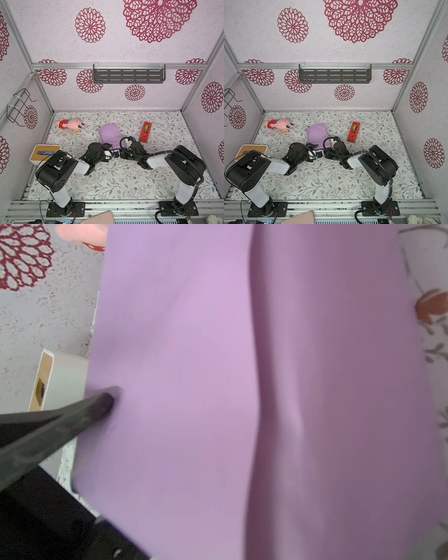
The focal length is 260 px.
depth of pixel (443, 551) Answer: 2.9 inches
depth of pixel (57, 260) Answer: 21.8 inches
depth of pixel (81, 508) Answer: 6.3 inches
